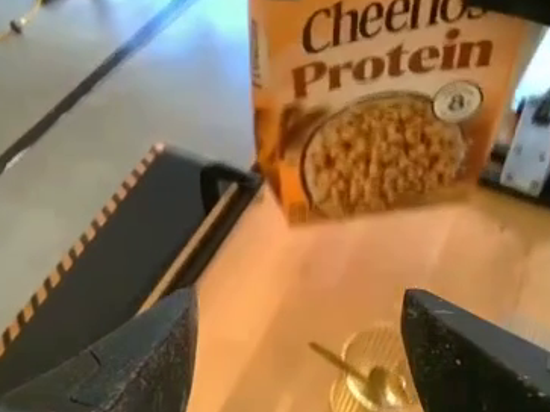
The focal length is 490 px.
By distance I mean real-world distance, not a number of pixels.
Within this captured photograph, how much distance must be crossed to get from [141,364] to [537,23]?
43.1cm

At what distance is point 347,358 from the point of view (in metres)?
0.51

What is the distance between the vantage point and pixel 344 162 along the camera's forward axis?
47.9cm

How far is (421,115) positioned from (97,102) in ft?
6.23

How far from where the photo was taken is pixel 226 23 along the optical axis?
2.50 metres

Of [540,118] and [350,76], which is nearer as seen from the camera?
[350,76]

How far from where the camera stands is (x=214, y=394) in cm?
48.9

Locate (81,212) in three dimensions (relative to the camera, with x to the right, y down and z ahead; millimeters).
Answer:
(-680, 25, 1684)

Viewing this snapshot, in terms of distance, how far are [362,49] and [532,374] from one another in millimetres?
359

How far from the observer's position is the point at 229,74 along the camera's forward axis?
2.23 m

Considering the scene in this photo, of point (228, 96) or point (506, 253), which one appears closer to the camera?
point (506, 253)

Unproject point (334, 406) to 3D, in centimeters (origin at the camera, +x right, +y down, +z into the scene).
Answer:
(5.8, 20.0, 48.4)

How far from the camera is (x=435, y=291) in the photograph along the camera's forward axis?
57.0 cm

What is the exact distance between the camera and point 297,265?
0.59m

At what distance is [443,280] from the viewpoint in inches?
22.79

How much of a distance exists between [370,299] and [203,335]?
0.19 m

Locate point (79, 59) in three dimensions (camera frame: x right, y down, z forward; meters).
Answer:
(-0.918, -0.684, 2.273)

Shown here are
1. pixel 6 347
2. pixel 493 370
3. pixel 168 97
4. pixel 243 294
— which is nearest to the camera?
pixel 493 370

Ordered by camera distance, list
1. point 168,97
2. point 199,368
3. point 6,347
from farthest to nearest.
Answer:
1. point 168,97
2. point 6,347
3. point 199,368

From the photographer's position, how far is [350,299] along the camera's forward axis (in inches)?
22.14

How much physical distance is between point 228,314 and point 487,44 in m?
0.36

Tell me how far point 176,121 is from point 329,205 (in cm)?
161.1

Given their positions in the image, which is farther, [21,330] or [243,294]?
[21,330]
